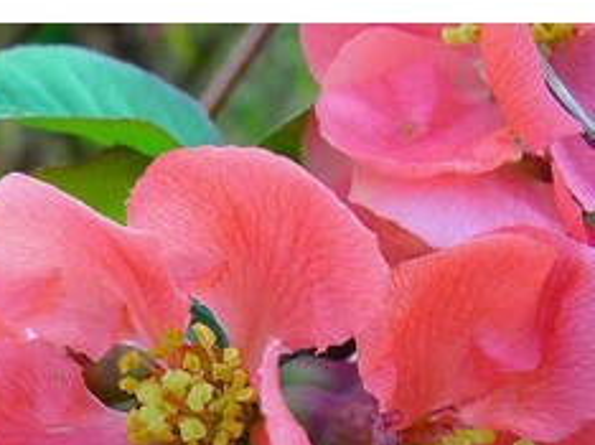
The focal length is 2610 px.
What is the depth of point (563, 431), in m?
0.199
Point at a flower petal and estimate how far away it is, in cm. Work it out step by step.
Location: (263, 247)
Edge pixels: (148, 169), (367, 319)
Size in pixels = sqrt((367 - 148)^2 + (319 - 169)^2) = 265 px
True size ≈ 2.0 cm
Depth = focal length * true size / size in pixels = 2610 * 2.0 / 265 = 19.7 cm
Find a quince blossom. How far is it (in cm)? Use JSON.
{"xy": [120, 387], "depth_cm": 20.2}
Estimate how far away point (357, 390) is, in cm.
19.7
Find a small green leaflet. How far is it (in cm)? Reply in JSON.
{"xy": [69, 97], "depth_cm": 23.0}
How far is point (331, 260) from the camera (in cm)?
19.1
